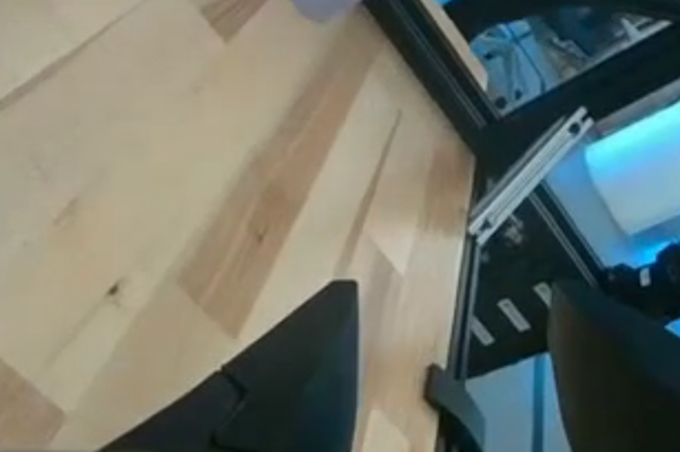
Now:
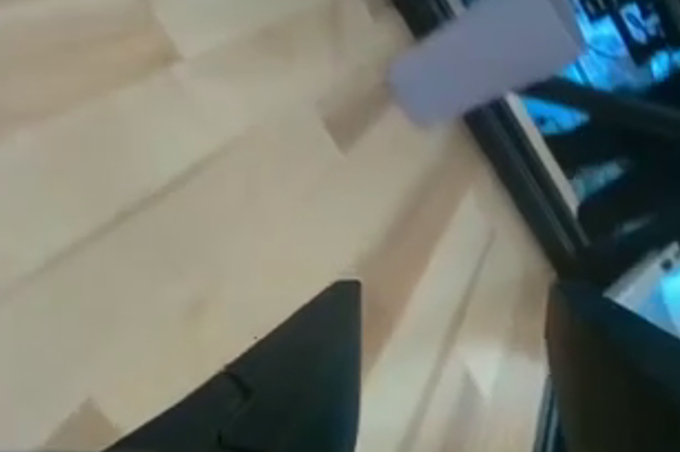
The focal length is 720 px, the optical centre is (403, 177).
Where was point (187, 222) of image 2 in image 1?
[49, 128]
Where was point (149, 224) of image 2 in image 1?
[4, 134]
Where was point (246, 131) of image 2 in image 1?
[111, 26]
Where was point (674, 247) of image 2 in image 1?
[581, 111]
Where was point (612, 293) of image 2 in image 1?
[523, 162]
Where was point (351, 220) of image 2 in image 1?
[241, 112]
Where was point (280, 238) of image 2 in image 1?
[161, 136]
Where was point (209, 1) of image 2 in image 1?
out of view
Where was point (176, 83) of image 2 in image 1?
out of view
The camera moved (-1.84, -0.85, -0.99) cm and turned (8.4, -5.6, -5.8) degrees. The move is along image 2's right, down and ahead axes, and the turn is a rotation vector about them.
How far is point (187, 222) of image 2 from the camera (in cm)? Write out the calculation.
In image 1: (49, 128)
Lens distortion: small
Without the rotation = (49, 128) rotated by (-8.4, 5.6, 5.8) degrees = (135, 203)
Parallax in x = 135 - 187 = -52 px
Pixels from centre = 135 - 403 = -268 px
Depth = (focal length * move right - pixels from centre * move ahead) / parallax = (720 * (-1.84) - (-268) * (-0.99)) / (-52) = (-1324.8 - 265.32) / (-52) = -1590.12 / (-52) = 30.6 cm
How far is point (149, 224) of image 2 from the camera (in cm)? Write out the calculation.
In image 1: (4, 134)
Lens distortion: small
Without the rotation = (4, 134) rotated by (-8.4, 5.6, 5.8) degrees = (93, 204)
Parallax in x = 93 - 149 = -56 px
Pixels from centre = 93 - 403 = -310 px
Depth = (focal length * move right - pixels from centre * move ahead) / parallax = (720 * (-1.84) - (-310) * (-0.99)) / (-56) = (-1324.8 - 306.9) / (-56) = -1631.7 / (-56) = 29.1 cm
